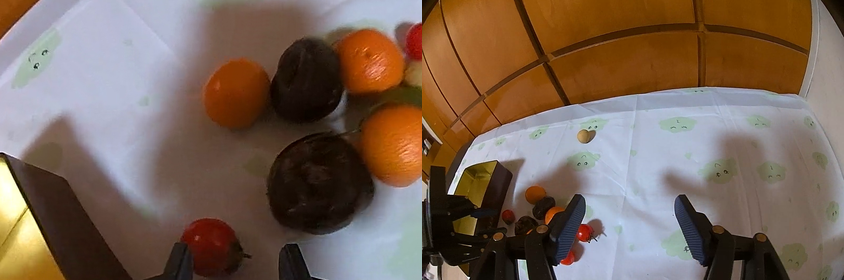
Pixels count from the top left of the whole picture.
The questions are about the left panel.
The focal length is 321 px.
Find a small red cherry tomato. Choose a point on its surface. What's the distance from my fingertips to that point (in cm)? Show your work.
Where the fingertips would meet: at (233, 251), depth ≈ 13.1 cm
Small red cherry tomato: at (209, 246), depth ≈ 14.0 cm
Forward = object depth − fingertip depth = 14.0 − 13.1 = 0.9 cm
Right of the fingertips ≈ -1.1 cm
Down from the fingertips ≈ 0.0 cm
Distance = √(forward² + right² + down²) = √(0.9² + (-1.1)² + 0.0²) = 1.4 cm
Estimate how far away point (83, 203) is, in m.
0.184
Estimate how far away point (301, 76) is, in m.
0.149
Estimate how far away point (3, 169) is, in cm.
15.1
